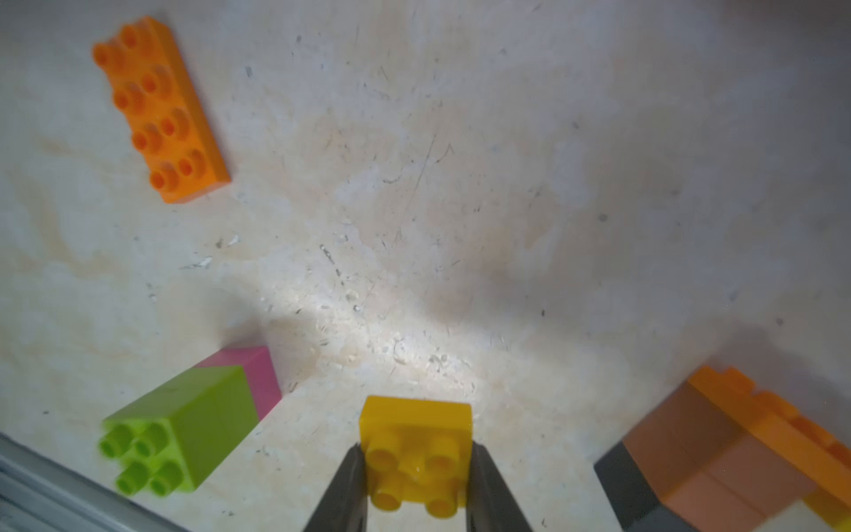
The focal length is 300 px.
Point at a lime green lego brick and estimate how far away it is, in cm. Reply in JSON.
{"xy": [181, 427], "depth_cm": 11.2}
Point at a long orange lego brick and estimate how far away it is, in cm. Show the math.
Pixel: (155, 96)
Edge pixels: (129, 125), (196, 95)
Size in the image = sqrt((196 - 129)^2 + (125 - 95)^2) = 73 px
Actual size ≈ 3.3 cm
Depth = focal length * actual size / size in the image = 300 * 3.3 / 73 = 13.6 cm
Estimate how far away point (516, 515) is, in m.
0.065
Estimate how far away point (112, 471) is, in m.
0.212
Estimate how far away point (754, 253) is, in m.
0.113
